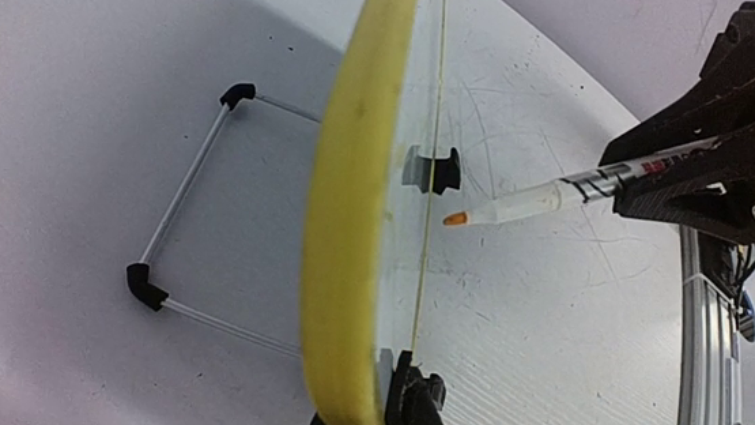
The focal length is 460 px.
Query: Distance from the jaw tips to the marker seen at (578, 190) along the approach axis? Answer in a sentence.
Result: Depth-wise, along the approach, the marker seen at (578, 190) lies in front of the fingers by 2.1 in.
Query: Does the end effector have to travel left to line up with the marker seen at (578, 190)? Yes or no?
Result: no
